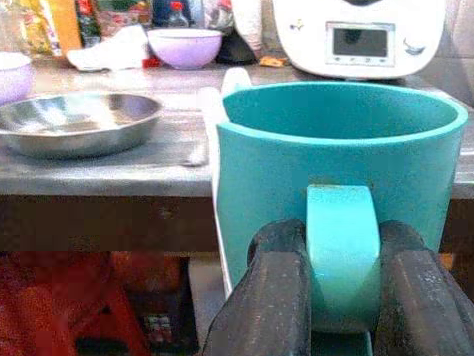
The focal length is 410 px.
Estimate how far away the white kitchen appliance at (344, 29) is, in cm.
70.1
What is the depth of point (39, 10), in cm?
82.1
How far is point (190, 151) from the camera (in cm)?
40.1
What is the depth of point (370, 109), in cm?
15.8
